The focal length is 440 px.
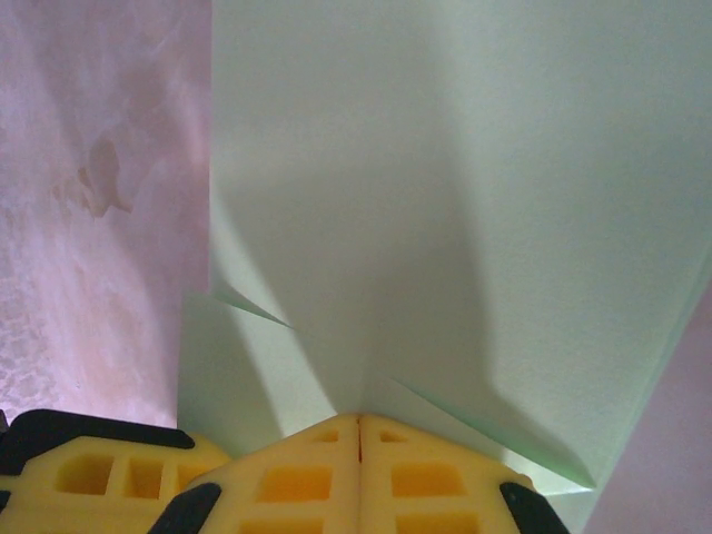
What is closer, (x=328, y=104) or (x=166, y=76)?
(x=328, y=104)

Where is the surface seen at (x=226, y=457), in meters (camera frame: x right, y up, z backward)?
(-0.034, -0.049, -0.114)

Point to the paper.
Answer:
(445, 200)

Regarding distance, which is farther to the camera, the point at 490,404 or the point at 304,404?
the point at 304,404

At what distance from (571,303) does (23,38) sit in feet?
0.766

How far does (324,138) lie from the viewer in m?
0.083

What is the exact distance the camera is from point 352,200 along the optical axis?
8.2cm

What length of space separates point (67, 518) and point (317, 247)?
72 millimetres

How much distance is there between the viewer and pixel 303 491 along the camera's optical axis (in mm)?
73

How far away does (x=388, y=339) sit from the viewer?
3.25 inches

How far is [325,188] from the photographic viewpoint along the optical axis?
0.085 metres

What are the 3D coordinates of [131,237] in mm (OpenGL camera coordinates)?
(-78, 12, -151)

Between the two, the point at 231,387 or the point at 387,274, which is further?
the point at 231,387

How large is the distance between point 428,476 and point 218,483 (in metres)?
0.033

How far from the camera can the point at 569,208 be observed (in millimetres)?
58

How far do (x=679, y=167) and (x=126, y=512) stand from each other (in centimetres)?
11.1

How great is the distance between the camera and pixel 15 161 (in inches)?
8.96

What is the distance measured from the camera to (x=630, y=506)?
0.061 m
